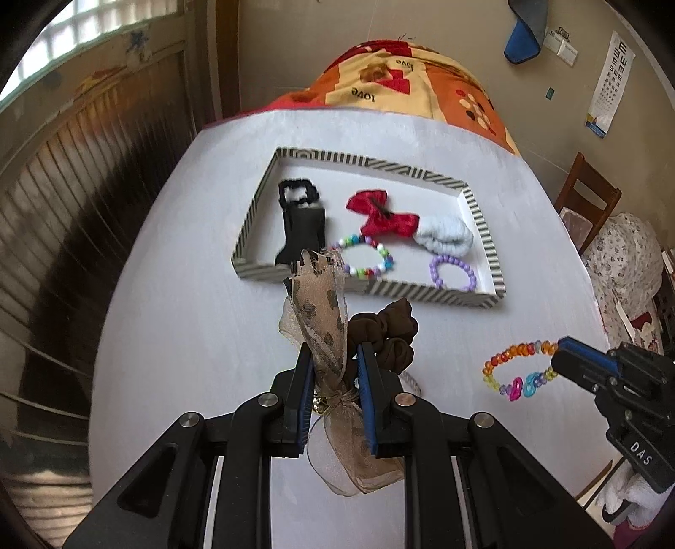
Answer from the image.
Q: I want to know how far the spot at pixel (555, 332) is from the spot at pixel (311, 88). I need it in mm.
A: 702 mm
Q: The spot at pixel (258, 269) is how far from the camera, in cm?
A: 26.3 cm
